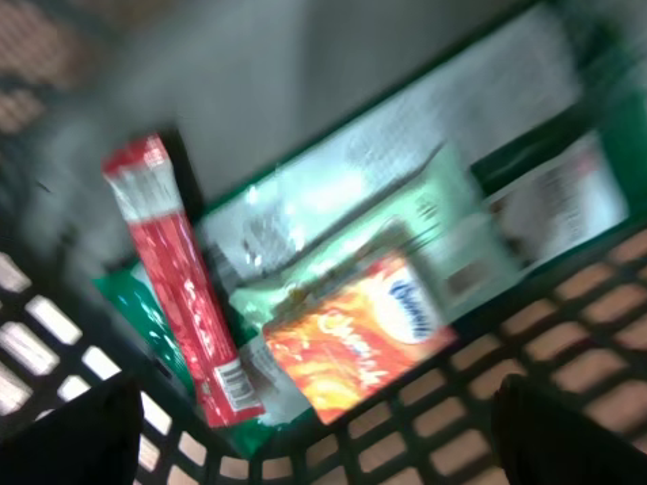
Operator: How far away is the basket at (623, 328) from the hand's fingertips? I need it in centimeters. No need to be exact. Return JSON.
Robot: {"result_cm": 19}
